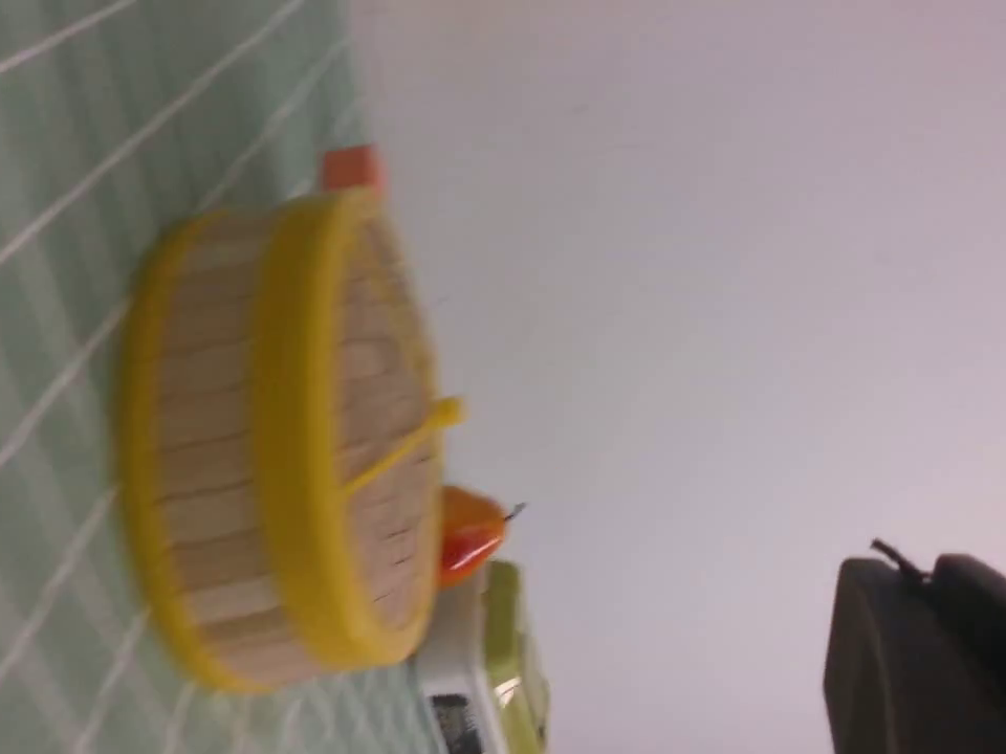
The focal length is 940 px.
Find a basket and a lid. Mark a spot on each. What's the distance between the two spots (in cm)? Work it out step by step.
Basket: at (192, 439), depth ≈ 34.7 cm
Lid: at (297, 419), depth ≈ 34.7 cm
Difference across the image ≈ 3.9 cm
Depth difference = 34.7 - 34.7 = 0.0 cm
Total distance = √(difference across the image² + depth difference²) = √(3.9² + 0.0²) = 3.9 cm
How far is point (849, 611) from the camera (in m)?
0.11
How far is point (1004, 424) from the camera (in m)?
0.81
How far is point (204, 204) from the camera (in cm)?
41.5
